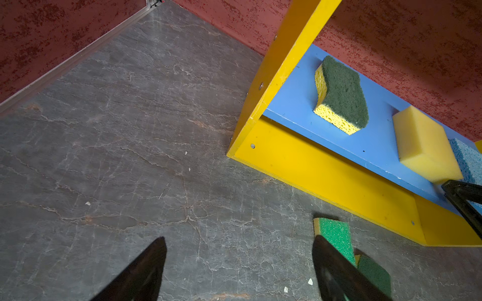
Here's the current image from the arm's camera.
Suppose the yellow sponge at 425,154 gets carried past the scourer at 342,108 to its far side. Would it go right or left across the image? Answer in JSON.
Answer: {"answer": "left"}
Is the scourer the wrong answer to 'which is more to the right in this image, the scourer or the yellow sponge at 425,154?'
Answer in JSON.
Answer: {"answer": "yes"}
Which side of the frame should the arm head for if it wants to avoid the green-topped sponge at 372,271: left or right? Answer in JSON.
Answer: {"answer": "left"}
